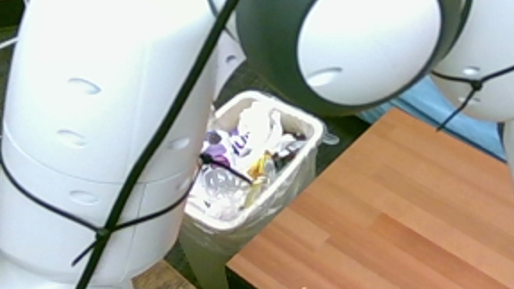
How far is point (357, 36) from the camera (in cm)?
31.4
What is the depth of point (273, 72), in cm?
33.6
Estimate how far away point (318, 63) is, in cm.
32.2
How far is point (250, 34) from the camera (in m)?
0.342
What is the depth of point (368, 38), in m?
0.315
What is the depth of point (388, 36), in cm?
31.8
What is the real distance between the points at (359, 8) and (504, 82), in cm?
17.3
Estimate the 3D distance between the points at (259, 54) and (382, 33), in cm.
6.3
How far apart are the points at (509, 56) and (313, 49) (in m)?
0.166
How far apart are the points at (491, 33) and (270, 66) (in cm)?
15.4
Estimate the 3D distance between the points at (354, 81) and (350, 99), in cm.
1.4
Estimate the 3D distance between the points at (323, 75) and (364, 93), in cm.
2.4
